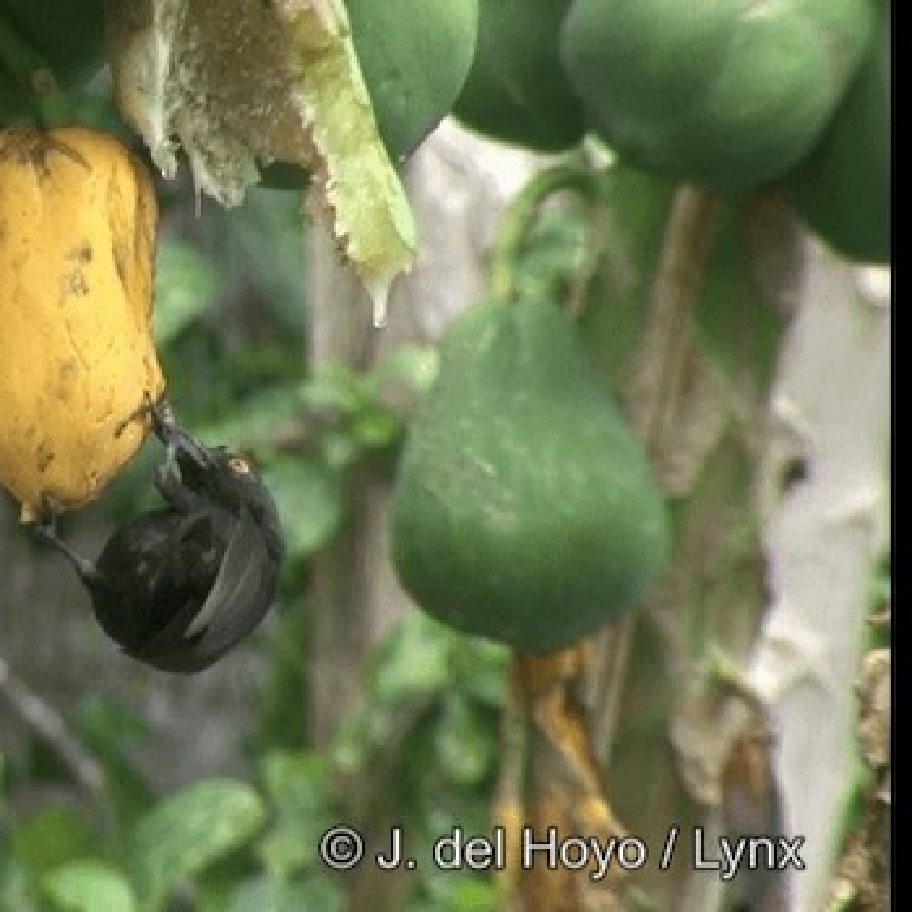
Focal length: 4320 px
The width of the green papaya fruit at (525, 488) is seventeen centimetres.
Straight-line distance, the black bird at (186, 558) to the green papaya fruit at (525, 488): sixty-nine centimetres.
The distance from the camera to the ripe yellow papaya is two hundred centimetres.
